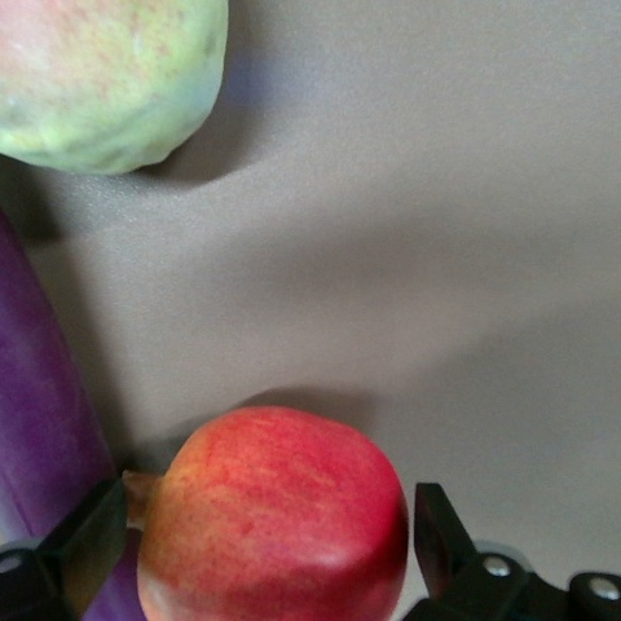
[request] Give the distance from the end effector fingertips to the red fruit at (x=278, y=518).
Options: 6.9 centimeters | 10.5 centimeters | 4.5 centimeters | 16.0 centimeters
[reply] 4.5 centimeters
